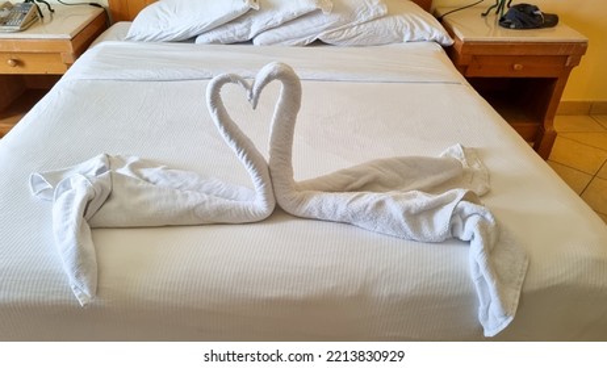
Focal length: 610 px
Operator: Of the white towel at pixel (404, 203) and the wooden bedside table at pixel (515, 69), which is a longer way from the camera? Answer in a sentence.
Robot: Comparing the white towel at pixel (404, 203) with the wooden bedside table at pixel (515, 69), the object at greater depth is the wooden bedside table.
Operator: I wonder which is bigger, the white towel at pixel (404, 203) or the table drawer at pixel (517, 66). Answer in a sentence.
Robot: When the white towel at pixel (404, 203) is compared to the table drawer at pixel (517, 66), the one with the greater longest dimension is the white towel.
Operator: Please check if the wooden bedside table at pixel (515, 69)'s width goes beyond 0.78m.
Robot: No.
